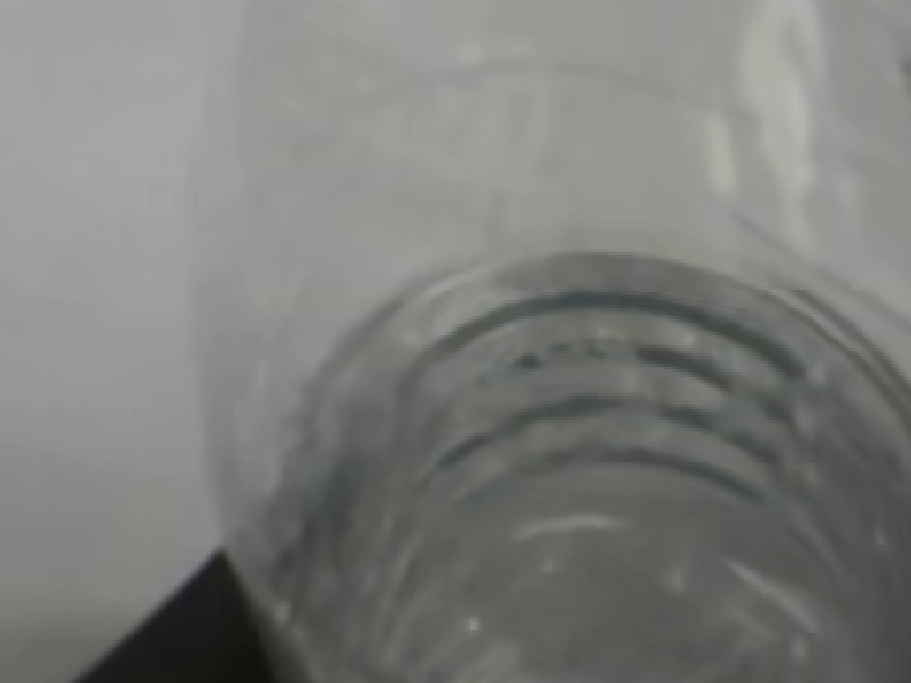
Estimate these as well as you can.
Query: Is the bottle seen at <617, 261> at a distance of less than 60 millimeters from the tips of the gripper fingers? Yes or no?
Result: no
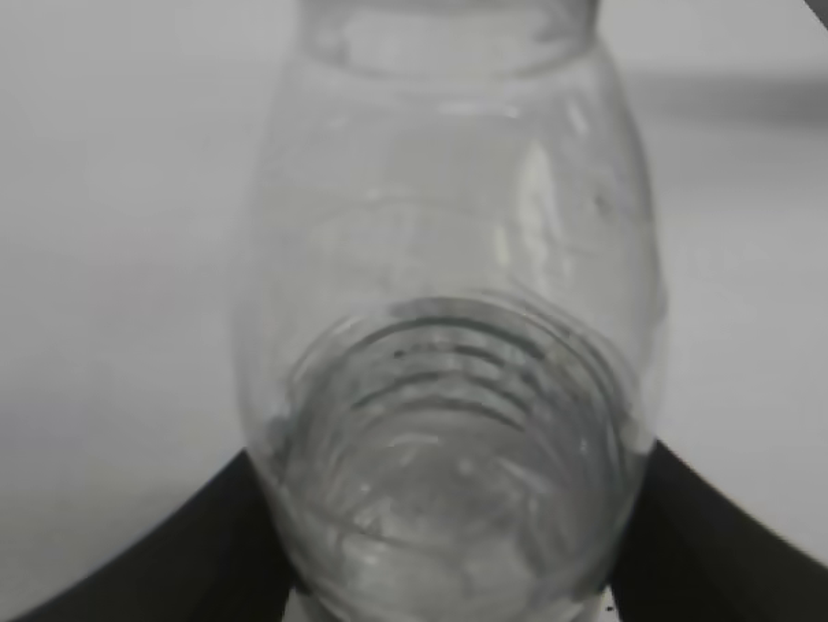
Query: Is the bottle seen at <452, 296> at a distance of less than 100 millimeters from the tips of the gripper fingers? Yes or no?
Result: no
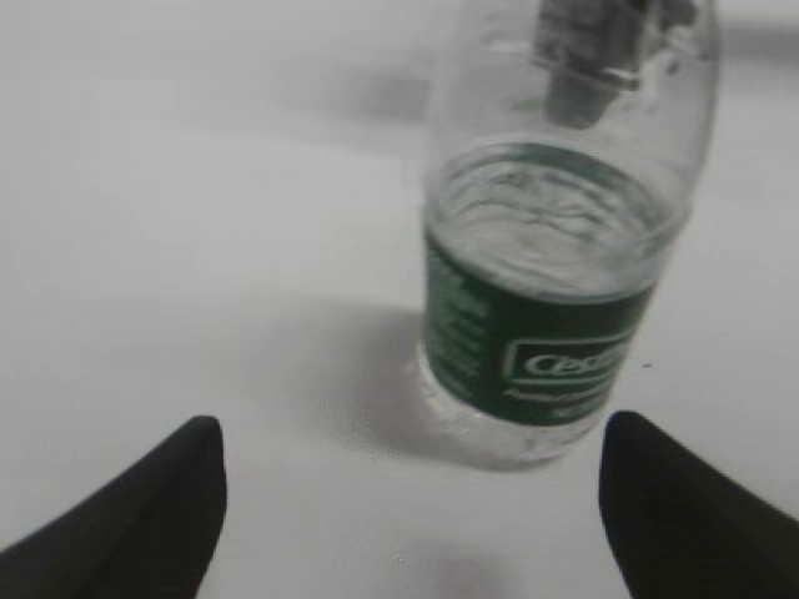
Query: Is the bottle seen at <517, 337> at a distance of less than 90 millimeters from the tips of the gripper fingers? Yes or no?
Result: yes
